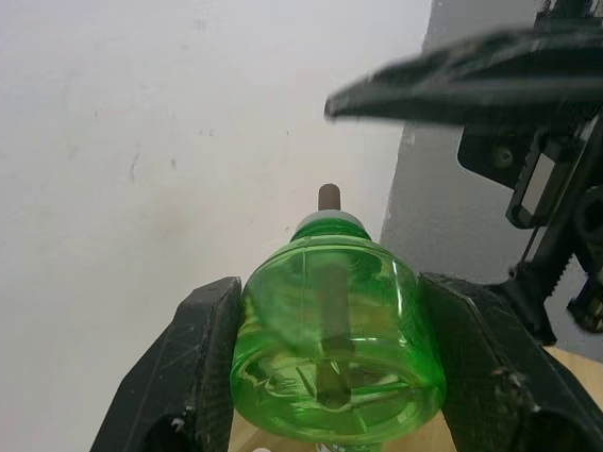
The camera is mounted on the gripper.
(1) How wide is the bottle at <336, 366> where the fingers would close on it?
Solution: ~1.8 inches.
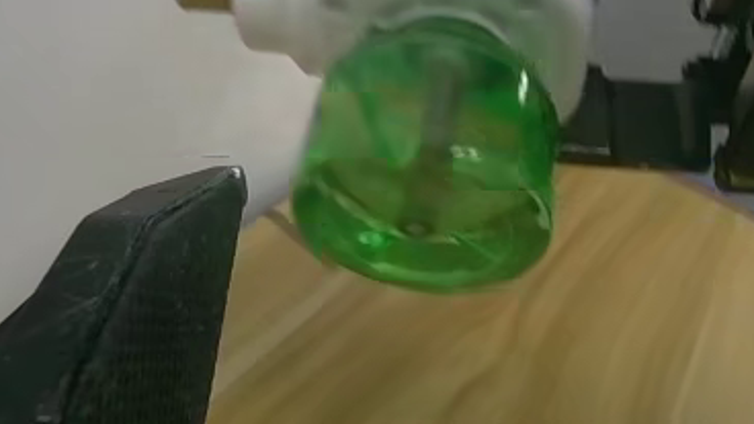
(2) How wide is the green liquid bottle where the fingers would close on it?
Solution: ~1.6 inches.
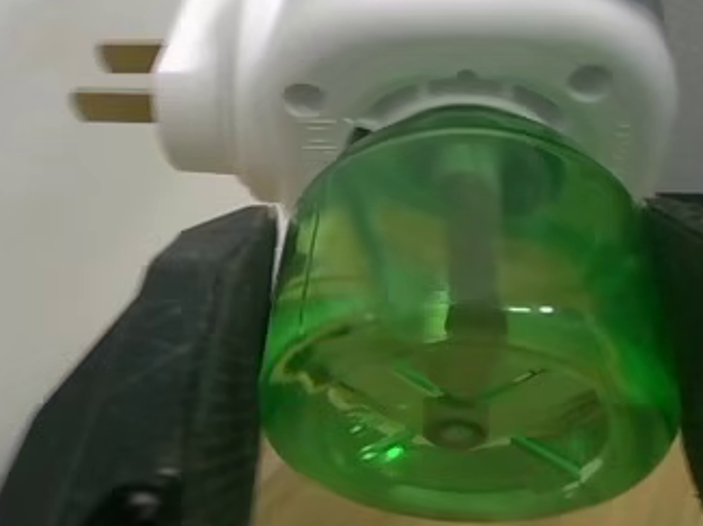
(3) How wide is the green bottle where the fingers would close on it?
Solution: ~1.5 inches.
